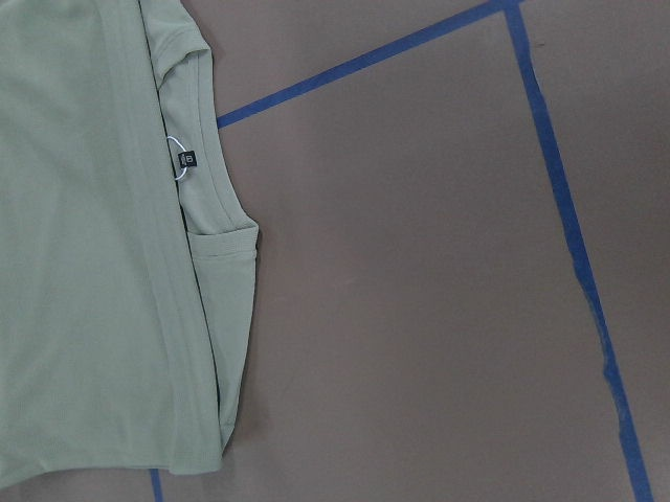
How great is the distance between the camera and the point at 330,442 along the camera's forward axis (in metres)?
0.377

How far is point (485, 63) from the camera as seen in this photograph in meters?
0.335

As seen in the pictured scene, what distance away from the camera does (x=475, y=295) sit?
338 millimetres

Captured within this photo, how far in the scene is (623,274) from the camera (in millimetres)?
305

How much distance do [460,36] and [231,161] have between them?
203 mm

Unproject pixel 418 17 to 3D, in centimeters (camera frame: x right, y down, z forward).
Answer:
(5.9, -16.9, 35.1)

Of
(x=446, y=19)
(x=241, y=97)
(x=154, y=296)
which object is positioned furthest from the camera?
(x=154, y=296)

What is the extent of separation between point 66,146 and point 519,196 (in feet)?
1.376

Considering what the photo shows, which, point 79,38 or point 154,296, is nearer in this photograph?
point 154,296

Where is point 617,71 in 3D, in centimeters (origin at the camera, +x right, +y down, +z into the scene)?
(17.8, -11.3, 30.6)

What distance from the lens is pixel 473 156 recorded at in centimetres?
33.8

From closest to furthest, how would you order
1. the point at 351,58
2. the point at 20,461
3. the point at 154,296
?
the point at 351,58
the point at 154,296
the point at 20,461

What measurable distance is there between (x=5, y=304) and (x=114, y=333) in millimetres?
148

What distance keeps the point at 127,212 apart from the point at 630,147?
0.406 metres

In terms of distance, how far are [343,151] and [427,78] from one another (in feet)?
0.262

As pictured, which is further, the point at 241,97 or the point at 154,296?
the point at 154,296

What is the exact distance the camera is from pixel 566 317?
317 millimetres

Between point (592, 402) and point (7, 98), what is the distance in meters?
0.604

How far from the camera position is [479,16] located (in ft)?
1.103

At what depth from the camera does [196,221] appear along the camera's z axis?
1.381 feet

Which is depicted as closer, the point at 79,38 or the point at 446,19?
the point at 446,19

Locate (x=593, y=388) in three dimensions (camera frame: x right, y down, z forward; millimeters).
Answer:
(165, 90, 312)

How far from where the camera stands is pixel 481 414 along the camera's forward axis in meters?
0.337
